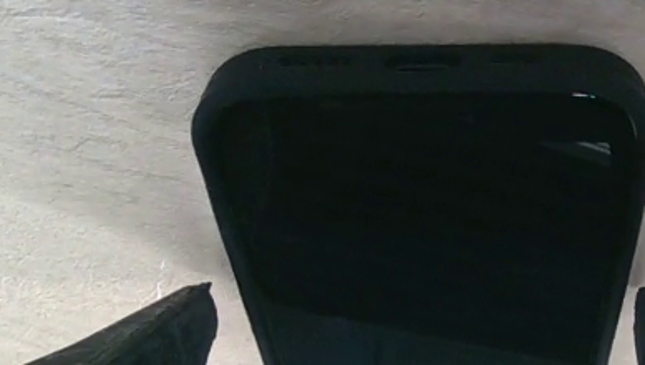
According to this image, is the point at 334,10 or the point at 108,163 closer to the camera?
the point at 334,10

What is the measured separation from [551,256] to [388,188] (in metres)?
0.034

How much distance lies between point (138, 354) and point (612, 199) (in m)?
0.082

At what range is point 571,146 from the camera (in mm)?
111

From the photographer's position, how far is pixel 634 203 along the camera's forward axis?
117mm

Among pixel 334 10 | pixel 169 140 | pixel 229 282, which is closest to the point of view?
pixel 334 10

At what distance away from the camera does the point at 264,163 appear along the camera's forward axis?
0.124m

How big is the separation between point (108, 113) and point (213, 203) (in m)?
0.024

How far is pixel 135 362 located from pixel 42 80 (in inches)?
2.01

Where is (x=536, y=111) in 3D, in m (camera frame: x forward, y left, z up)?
(0.108, -0.034, 0.011)

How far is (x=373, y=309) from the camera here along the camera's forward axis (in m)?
0.145

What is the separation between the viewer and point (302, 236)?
0.134m

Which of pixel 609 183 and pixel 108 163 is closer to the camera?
pixel 609 183

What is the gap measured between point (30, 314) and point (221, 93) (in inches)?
3.72

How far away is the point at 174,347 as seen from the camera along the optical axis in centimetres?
13.4

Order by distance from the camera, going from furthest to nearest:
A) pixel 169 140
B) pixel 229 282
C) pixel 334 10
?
1. pixel 229 282
2. pixel 169 140
3. pixel 334 10

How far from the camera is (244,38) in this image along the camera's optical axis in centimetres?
11.9

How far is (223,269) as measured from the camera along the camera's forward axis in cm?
16.1

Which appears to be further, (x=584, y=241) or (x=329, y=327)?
(x=329, y=327)

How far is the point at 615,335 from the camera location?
158 mm

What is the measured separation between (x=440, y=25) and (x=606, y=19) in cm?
2.6

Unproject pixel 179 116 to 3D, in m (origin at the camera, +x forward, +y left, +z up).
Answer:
(0.133, 0.024, 0.012)

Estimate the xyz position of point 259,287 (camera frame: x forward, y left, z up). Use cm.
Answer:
(14.5, 1.2, -2.1)
